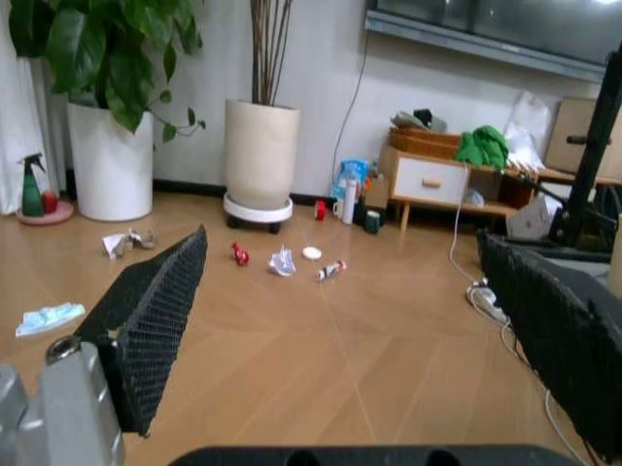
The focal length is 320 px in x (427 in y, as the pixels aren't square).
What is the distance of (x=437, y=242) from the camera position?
1973 mm

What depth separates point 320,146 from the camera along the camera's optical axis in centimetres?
212.7

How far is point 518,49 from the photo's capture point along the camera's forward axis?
2.08 metres

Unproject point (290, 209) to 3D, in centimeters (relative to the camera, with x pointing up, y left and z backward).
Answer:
(10.8, 10.4, -176.7)

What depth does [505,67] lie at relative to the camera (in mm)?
2214

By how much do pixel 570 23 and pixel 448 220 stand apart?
1.27 meters

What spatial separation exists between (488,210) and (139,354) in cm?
235.8

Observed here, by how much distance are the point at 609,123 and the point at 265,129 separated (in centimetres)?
174.5

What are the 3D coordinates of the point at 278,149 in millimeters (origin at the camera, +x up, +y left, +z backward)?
(325, 152, -1583)

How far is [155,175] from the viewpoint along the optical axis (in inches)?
79.29

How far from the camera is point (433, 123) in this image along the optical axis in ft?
6.47

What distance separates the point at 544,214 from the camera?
71.78 inches

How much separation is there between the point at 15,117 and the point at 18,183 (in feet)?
0.73

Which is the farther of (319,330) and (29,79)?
(29,79)

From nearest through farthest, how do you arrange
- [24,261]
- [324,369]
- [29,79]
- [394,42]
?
1. [324,369]
2. [24,261]
3. [29,79]
4. [394,42]

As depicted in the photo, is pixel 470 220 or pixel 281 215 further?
pixel 470 220

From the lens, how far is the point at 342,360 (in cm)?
97.1

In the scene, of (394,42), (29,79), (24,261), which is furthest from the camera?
(394,42)

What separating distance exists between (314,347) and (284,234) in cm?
79.8

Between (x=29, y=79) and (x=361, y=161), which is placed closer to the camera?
(x=29, y=79)

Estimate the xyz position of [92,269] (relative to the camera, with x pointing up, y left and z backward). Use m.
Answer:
(-0.100, 0.826, -1.180)

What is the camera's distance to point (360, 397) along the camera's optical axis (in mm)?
860

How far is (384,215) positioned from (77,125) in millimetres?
1698
